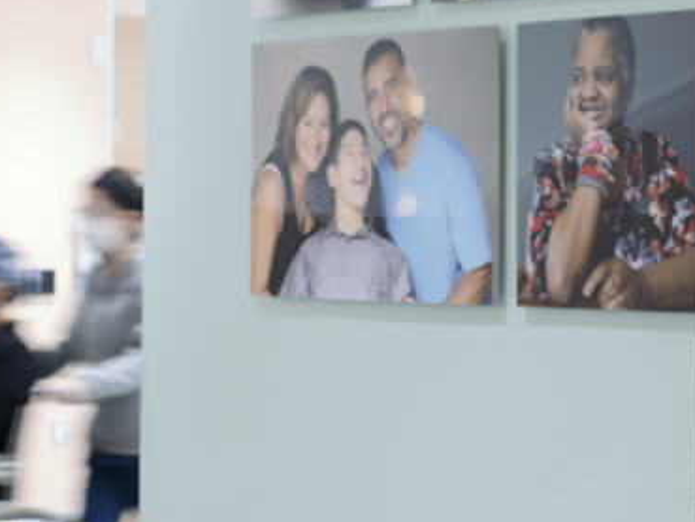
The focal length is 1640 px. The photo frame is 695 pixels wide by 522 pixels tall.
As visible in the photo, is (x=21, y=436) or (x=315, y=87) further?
(x=21, y=436)

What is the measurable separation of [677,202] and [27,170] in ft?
15.4

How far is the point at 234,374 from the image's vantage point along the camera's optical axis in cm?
385

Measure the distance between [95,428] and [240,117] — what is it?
5.07 ft

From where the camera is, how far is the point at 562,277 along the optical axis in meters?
3.16

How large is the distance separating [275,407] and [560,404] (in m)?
0.81

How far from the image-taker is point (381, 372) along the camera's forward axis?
3548 millimetres

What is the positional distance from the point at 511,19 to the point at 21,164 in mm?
4305

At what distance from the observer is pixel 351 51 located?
3.54 metres

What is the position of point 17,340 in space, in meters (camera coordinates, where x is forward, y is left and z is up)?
(4.82, 0.96, -0.23)

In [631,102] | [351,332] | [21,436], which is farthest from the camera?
[21,436]

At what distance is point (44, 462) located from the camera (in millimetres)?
7130

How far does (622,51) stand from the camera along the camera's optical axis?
3.05 metres

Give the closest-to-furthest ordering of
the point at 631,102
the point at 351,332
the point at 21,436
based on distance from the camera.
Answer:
the point at 631,102 → the point at 351,332 → the point at 21,436

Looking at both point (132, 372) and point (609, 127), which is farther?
point (132, 372)

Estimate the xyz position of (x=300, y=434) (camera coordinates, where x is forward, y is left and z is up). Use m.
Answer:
(3.72, 0.11, -0.39)

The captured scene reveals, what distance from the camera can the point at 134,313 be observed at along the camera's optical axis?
197 inches

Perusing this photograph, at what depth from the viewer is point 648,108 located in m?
3.01

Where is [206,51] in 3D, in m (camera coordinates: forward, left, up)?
(3.91, 0.33, 0.49)

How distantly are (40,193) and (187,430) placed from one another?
343 centimetres

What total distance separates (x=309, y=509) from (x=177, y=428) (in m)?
0.46

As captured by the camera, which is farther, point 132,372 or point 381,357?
point 132,372

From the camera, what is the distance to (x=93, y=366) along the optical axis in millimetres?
5000
